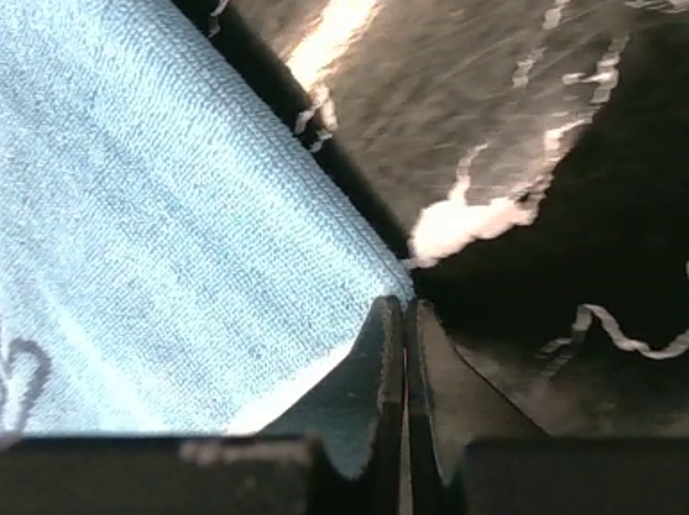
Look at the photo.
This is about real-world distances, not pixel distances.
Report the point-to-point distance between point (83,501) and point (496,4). About 4.4 inches.
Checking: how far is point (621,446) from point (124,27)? About 5.8 inches.
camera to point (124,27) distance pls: About 6.0 inches.
